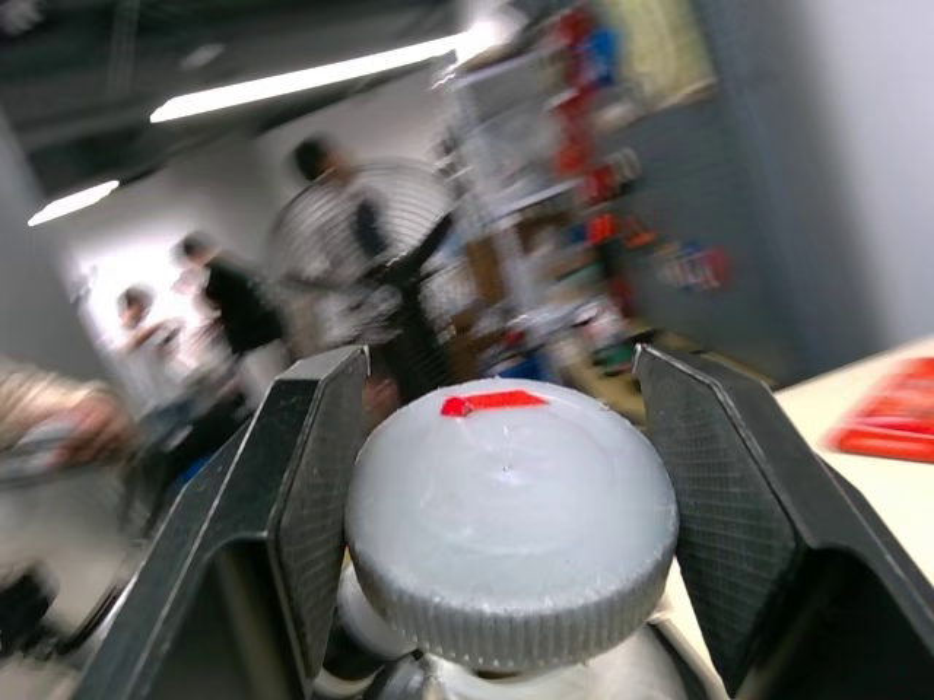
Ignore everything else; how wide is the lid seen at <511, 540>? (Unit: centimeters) 4.5 cm
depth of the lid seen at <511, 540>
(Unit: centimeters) 7.3 cm
